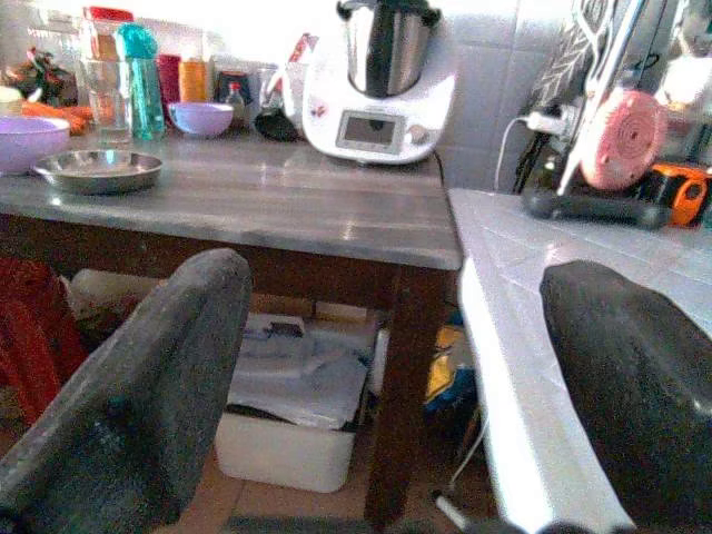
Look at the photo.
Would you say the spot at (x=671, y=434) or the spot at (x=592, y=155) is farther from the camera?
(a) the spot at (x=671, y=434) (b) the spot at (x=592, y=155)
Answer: (b) the spot at (x=592, y=155)
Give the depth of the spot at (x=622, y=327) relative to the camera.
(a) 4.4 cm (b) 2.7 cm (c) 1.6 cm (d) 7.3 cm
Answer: (d) 7.3 cm
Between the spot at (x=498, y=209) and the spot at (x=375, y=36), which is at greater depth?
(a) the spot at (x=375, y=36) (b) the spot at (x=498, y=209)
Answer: (a) the spot at (x=375, y=36)
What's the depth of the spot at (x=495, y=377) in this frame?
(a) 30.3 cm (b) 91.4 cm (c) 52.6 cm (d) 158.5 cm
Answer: (a) 30.3 cm
